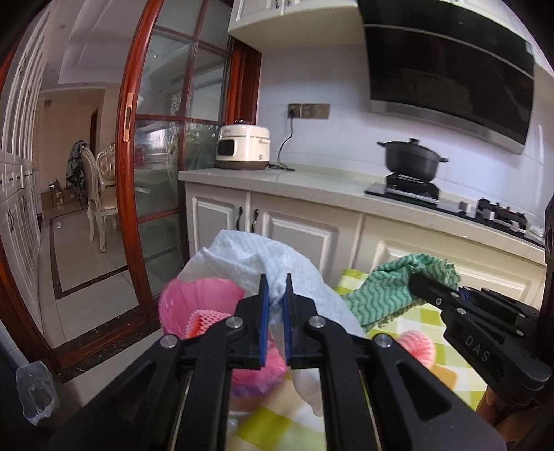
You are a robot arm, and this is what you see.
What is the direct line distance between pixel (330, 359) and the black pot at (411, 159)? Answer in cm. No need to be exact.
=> 75 cm.
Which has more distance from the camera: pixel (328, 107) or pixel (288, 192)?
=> Pixel (328, 107).
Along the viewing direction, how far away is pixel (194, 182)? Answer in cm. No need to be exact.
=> 86 cm.
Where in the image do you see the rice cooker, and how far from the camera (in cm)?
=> (242, 147), 93 cm
